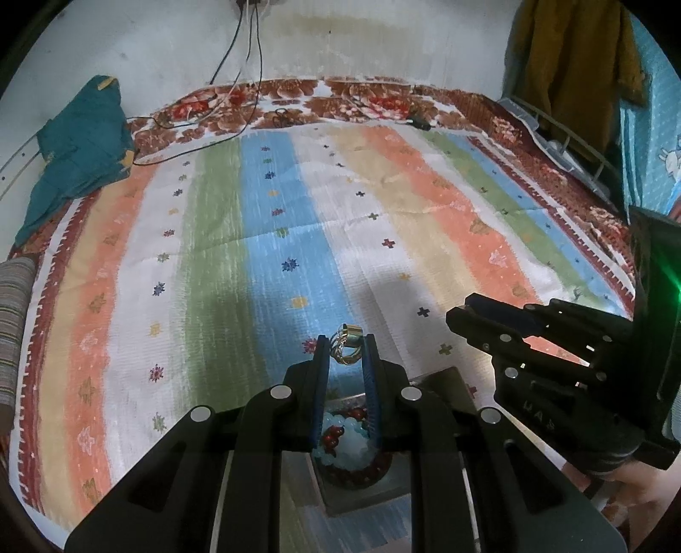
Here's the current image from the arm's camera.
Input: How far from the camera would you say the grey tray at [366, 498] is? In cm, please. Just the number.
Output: 17.9
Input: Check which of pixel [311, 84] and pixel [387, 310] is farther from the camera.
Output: pixel [311, 84]
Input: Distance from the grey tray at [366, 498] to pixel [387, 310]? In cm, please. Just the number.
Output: 21.4
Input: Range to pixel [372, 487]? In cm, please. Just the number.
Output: 18.6
